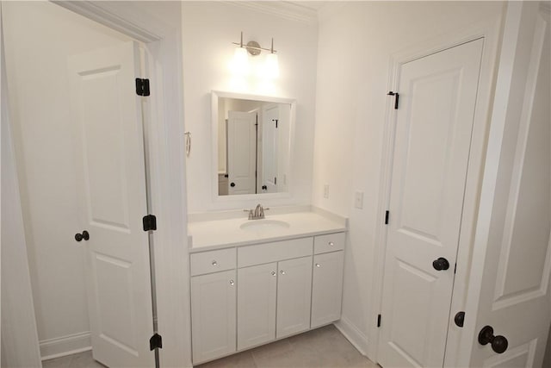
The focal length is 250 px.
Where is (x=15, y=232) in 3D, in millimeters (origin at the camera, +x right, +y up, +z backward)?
(-796, -147, -773)

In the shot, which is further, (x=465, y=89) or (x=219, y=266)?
(x=219, y=266)

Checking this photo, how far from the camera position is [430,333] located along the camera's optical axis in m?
1.43

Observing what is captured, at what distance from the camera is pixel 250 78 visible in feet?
7.01

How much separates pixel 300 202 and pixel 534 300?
174cm

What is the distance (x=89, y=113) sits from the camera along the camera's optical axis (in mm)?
1423

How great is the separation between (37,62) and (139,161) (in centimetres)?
98

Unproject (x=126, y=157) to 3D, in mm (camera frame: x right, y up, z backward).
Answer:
(-808, 144, -1368)

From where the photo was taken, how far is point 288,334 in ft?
6.26

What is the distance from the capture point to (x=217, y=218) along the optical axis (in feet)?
6.93

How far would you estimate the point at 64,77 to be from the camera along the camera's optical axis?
62.8 inches

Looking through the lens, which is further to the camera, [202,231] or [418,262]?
[202,231]

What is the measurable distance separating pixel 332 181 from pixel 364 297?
3.04 ft

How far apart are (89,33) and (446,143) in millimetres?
2235

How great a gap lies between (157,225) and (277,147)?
126cm

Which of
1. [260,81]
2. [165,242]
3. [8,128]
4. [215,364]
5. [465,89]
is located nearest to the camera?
[8,128]

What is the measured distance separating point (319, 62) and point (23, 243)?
2.32 meters

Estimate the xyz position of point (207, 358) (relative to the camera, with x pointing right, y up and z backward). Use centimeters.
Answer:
(-45, -116, -167)

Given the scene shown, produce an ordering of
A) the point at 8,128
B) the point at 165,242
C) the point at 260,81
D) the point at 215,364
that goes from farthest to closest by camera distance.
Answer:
1. the point at 260,81
2. the point at 215,364
3. the point at 165,242
4. the point at 8,128

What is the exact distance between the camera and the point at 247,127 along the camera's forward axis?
7.18 feet

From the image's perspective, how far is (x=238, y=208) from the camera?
221cm

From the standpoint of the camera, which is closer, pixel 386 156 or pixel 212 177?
pixel 386 156

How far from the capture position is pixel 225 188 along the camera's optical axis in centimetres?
216
